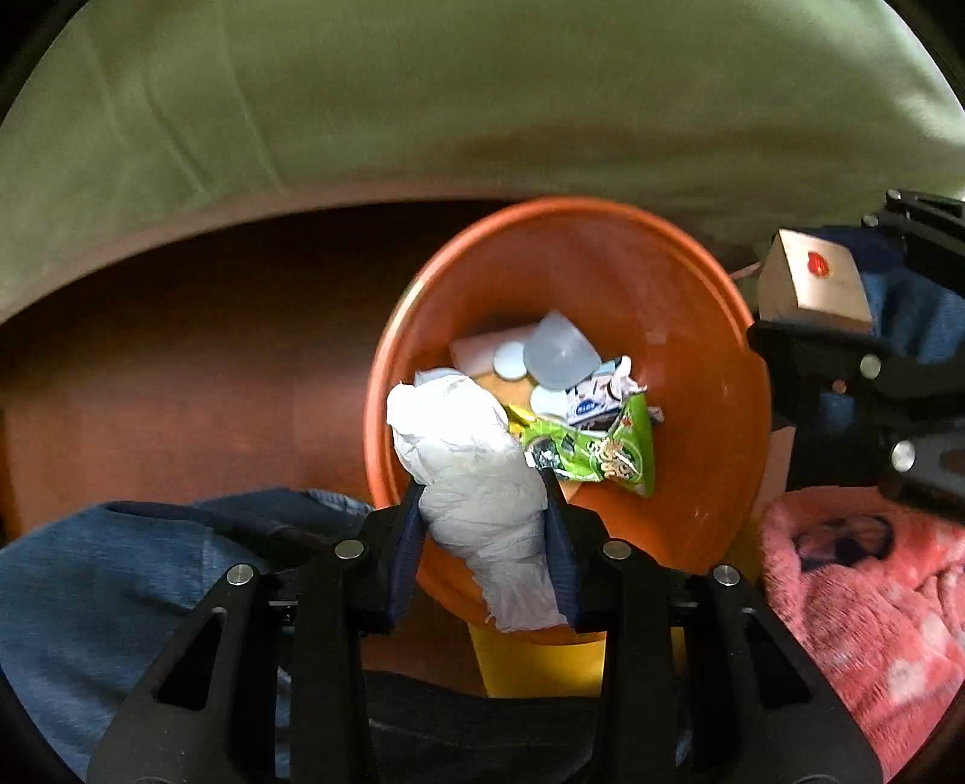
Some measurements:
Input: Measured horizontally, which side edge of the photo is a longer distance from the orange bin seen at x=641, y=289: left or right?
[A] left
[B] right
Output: [A]
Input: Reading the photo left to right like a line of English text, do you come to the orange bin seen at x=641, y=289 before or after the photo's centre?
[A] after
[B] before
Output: [A]
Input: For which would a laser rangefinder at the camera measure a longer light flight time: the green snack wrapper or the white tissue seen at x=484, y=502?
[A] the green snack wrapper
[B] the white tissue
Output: [A]
